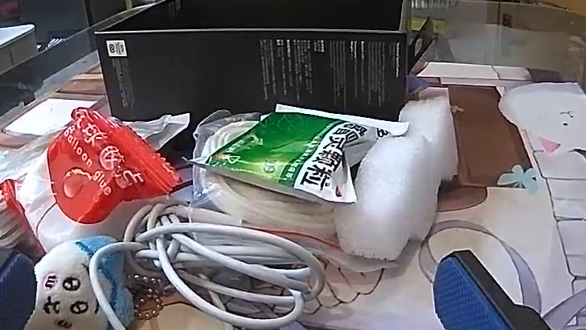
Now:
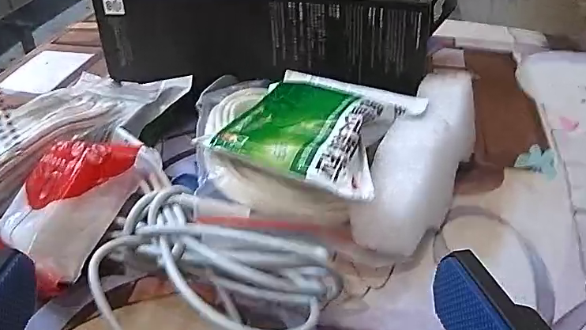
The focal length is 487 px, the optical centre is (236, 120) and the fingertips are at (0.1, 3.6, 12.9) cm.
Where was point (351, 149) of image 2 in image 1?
[334, 163]
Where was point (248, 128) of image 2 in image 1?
[239, 149]
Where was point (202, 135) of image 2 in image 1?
[198, 157]
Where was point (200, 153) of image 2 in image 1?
[196, 172]
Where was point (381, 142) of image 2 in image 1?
[364, 159]
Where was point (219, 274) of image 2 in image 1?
[213, 278]
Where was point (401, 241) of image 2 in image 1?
[385, 247]
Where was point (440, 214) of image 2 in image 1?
[424, 226]
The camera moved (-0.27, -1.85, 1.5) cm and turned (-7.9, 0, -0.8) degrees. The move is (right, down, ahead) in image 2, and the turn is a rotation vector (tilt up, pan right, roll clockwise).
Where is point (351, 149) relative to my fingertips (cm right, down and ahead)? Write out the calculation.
In image 1: (334, 163)
Lens distortion: small
Without the rotation = (334, 163) rotated by (7.9, 0, 0.8) degrees = (334, 97)
Shift in y = 97 - 149 = -52 px
Pixels from centre = 97 - 120 = -23 px
Depth = (focal length * move down - pixels from centre * move ahead) / shift = (487 * (-1.85) - (-23) * 1.5) / (-52) = (-900.95 - (-34.5)) / (-52) = -866.45 / (-52) = 16.7 cm
Right of the camera = (x - centre x) * depth / focal length = (351 - 236) * 16.7 / 487 = 3.9 cm
Down from the camera = (y - centre y) * depth / focal length = (149 - 120) * 16.7 / 487 = 1.0 cm
Offset = (right, down, depth) - fingertips = (3.9, 1.0, 16.7) - (0.1, 3.6, 12.9) = (3.8, -2.6, 3.8) cm
If I closed now, would that point be between the fingertips? no
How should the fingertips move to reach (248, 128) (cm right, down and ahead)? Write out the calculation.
In image 1: (239, 149)
Lens distortion: small
Without the rotation = (239, 149) rotated by (7.9, 0, 0.8) degrees = (239, 82)
Shift in y = 82 - 128 = -46 px
Pixels from centre = 82 - 120 = -38 px
Depth = (focal length * move down - pixels from centre * move ahead) / shift = (487 * (-1.85) - (-38) * 1.5) / (-46) = (-900.95 - (-57)) / (-46) = -843.95 / (-46) = 18.3 cm
Right of the camera = (x - centre x) * depth / focal length = (248 - 236) * 18.3 / 487 = 0.5 cm
Down from the camera = (y - centre y) * depth / focal length = (128 - 120) * 18.3 / 487 = 0.3 cm
Offset = (right, down, depth) - fingertips = (0.5, 0.3, 18.3) - (0.1, 3.6, 12.9) = (0.4, -3.3, 5.4) cm
If I closed now, would that point be between the fingertips? no
